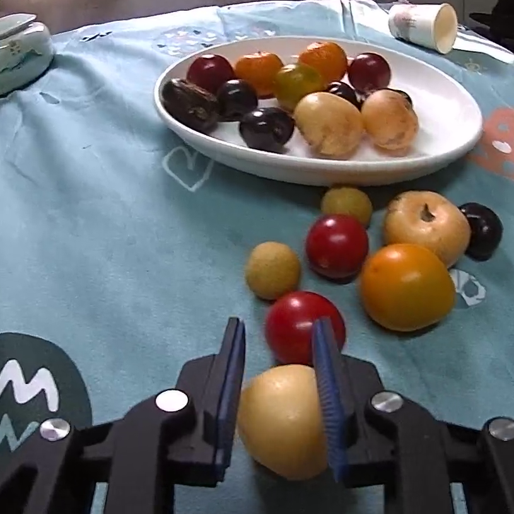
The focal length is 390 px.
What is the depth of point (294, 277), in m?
0.172
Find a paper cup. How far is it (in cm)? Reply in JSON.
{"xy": [432, 26], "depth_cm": 42.5}
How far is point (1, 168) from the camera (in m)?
0.253
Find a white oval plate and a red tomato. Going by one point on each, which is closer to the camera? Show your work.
White oval plate: at (450, 115), depth ≈ 29.0 cm
Red tomato: at (292, 317), depth ≈ 14.4 cm
Compare the depths: 14.4 < 29.0
Closer: red tomato
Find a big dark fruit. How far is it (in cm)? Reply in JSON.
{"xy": [485, 223], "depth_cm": 19.1}
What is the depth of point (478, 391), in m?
0.140
